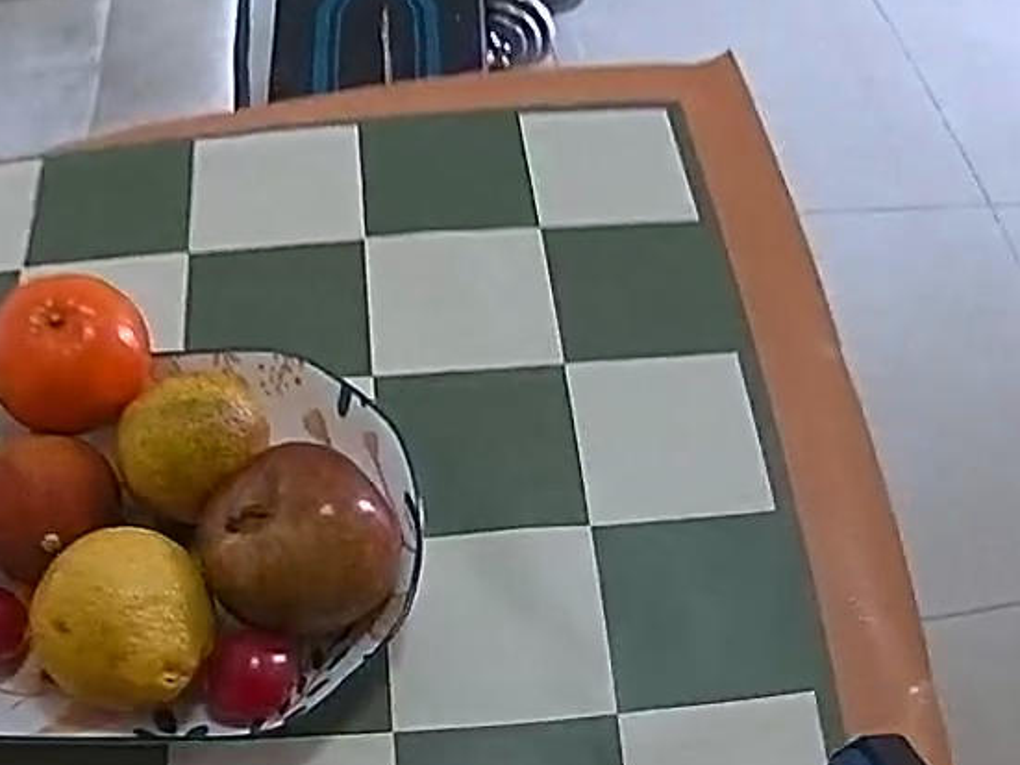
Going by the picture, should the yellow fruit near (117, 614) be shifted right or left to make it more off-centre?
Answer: left
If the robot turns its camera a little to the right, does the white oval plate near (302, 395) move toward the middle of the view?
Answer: no
